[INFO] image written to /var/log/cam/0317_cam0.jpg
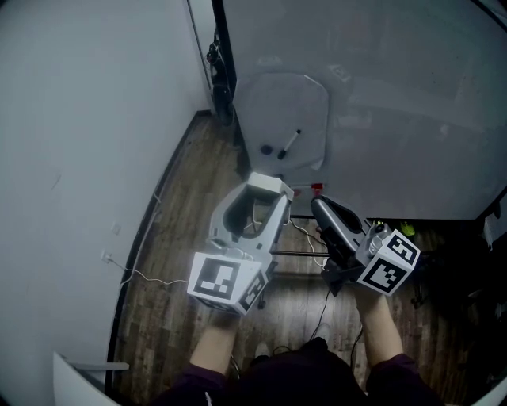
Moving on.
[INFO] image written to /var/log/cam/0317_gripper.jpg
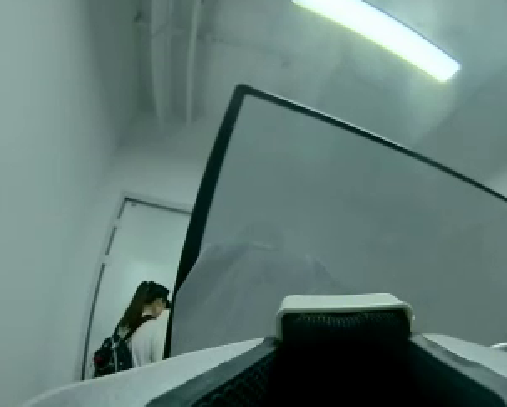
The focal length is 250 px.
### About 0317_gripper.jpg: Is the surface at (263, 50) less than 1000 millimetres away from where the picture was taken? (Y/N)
N

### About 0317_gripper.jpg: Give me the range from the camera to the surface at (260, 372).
Maybe 73 millimetres.

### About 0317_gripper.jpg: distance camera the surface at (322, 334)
Around 81 millimetres.

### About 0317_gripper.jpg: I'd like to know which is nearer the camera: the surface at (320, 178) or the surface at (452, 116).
The surface at (320, 178), by the look of it.

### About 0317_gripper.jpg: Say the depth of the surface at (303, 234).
That's 368 millimetres.

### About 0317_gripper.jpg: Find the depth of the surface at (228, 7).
Close to 1977 millimetres.

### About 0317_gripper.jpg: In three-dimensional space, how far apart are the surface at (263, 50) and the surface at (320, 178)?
Approximately 2319 millimetres.

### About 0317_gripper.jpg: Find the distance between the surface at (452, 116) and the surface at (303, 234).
It comes to 3051 millimetres.

